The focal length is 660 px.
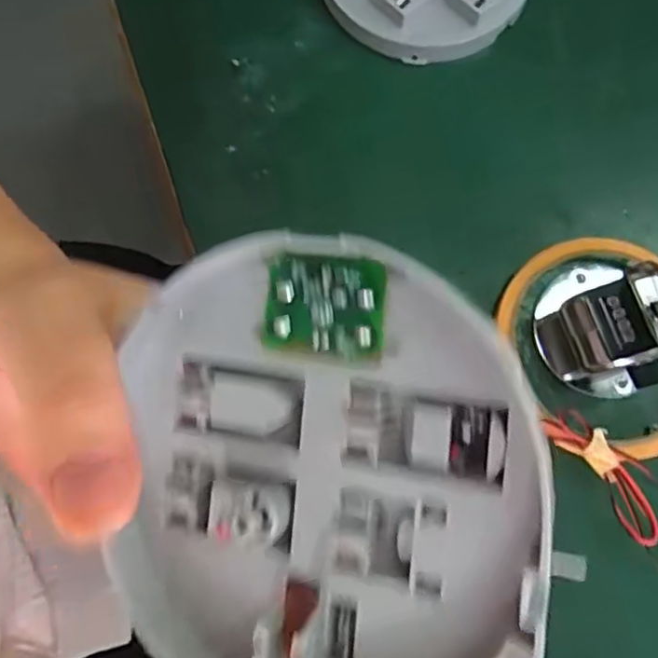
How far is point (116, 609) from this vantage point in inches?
14.38

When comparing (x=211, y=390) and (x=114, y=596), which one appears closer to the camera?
(x=211, y=390)

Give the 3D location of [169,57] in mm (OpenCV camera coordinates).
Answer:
(-75, -129, 299)

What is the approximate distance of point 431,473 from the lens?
14.8cm

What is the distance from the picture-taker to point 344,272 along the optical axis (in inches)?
5.89

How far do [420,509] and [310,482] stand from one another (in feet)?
0.086

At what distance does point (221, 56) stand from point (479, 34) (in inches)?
4.79

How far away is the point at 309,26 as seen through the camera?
0.990ft

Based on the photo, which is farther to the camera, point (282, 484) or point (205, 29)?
point (205, 29)

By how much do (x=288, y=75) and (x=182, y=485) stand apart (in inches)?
8.08

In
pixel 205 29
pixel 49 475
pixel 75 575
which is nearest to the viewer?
pixel 49 475

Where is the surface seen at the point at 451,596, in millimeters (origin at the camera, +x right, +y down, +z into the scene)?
(26, 56, 149)

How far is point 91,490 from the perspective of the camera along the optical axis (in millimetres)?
140

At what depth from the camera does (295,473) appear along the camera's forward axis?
160 millimetres

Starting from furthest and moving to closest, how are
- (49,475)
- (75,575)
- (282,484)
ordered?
(75,575) → (282,484) → (49,475)

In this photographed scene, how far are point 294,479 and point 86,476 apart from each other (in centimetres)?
4.6

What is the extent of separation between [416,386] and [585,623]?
0.540ft

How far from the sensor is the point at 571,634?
0.259 meters

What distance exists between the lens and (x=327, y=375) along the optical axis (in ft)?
0.511

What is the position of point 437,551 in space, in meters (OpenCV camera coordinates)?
(0.024, 0.047, 0.150)

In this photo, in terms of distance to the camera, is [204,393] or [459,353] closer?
[459,353]

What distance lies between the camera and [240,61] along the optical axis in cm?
30.1
